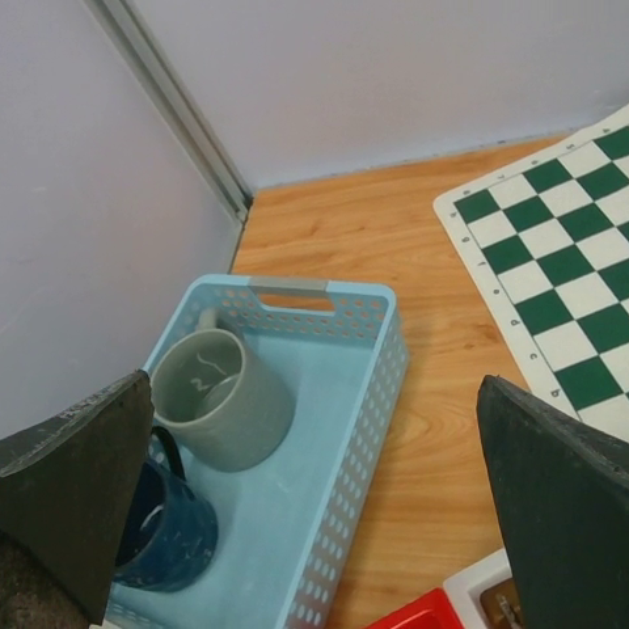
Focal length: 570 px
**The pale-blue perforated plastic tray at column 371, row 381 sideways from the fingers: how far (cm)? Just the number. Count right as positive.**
3.7

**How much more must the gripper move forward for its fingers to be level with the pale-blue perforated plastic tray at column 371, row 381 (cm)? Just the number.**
14.1

